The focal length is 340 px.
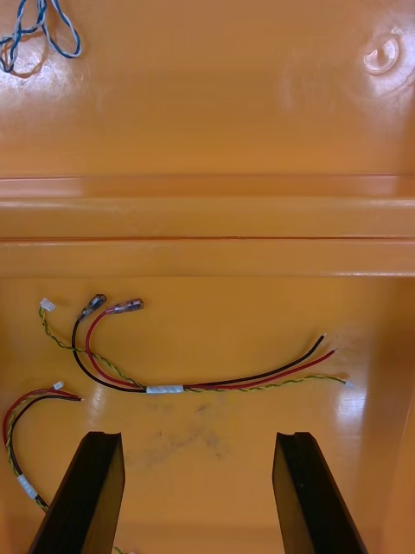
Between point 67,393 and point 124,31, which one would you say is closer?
point 124,31

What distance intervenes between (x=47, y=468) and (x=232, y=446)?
13.9 centimetres

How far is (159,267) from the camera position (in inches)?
5.20

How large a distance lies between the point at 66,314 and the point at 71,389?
55mm

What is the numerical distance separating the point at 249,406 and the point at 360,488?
0.11 metres

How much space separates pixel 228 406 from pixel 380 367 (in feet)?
0.33

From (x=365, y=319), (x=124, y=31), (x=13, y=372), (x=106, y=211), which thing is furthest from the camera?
(x=13, y=372)

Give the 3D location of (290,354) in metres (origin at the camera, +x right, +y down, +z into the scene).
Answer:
(0.057, 0.049, 0.214)

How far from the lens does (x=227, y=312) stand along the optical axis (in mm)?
206

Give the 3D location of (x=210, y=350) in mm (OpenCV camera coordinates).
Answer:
(7, 46, 214)

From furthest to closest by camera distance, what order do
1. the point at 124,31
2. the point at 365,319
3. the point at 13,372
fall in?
the point at 13,372 > the point at 365,319 > the point at 124,31

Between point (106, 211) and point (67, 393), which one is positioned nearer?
point (106, 211)

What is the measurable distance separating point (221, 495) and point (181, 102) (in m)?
0.27

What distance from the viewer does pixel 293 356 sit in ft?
0.70

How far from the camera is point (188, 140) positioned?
17.6 centimetres

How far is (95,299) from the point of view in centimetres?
20.2

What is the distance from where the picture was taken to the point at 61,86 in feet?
0.56

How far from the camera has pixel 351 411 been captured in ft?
0.74

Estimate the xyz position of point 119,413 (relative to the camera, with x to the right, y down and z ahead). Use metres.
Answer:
(-0.055, 0.094, 0.233)

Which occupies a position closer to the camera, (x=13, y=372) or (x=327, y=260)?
(x=327, y=260)

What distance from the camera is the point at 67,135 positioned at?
17.7 cm

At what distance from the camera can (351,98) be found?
167 mm

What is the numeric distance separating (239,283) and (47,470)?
0.668 feet
